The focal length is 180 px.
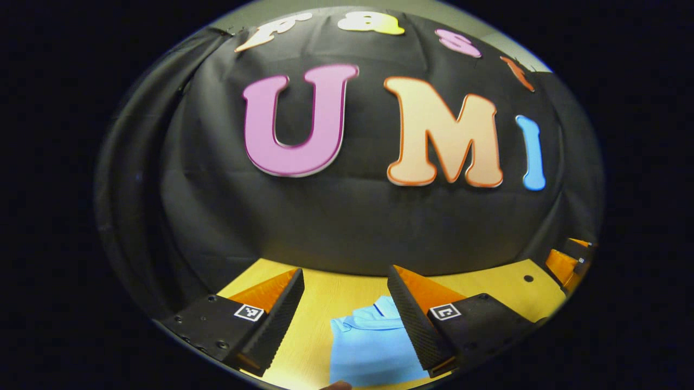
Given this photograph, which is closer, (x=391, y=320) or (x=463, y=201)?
(x=391, y=320)

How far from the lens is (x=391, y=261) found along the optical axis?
1.402ft

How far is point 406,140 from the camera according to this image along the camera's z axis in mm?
332

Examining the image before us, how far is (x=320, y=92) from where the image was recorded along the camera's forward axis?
31.3cm

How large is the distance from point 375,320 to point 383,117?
0.491 meters

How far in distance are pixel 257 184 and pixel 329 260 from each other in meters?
0.304

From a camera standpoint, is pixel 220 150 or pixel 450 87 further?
pixel 220 150

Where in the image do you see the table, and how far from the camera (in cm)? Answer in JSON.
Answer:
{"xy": [336, 296], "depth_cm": 37.7}

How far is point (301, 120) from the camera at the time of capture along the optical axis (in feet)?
1.127

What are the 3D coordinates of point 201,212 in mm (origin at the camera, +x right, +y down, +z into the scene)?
(-491, 52, 433)

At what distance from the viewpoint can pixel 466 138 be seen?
310mm

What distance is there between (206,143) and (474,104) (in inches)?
30.19

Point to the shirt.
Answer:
[374,346]

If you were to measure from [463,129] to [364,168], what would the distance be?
26.8 cm

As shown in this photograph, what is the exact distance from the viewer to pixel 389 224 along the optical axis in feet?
1.291

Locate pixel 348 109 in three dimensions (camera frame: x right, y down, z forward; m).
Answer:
(0.004, -0.219, 0.328)

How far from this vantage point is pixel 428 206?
366 millimetres

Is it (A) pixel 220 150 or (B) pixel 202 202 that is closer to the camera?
(A) pixel 220 150

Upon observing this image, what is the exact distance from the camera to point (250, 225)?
0.449 m
